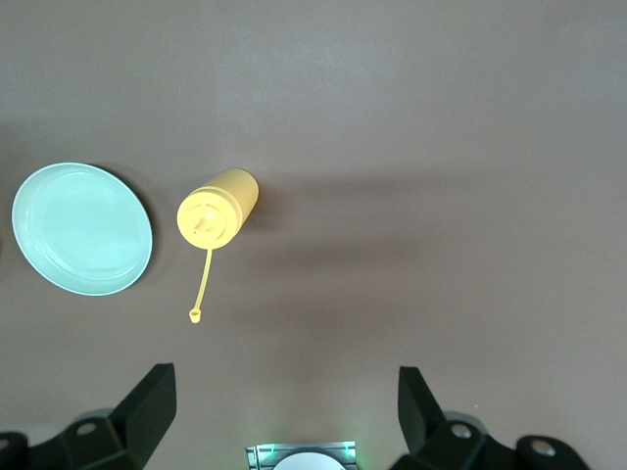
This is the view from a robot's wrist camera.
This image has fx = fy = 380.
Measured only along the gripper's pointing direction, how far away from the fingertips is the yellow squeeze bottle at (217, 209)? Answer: 22.6 centimetres
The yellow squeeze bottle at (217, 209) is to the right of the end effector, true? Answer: no
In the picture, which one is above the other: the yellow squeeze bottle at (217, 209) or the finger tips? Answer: the yellow squeeze bottle at (217, 209)
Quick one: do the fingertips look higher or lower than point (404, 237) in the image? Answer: lower
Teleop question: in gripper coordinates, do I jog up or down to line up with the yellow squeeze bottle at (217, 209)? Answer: up
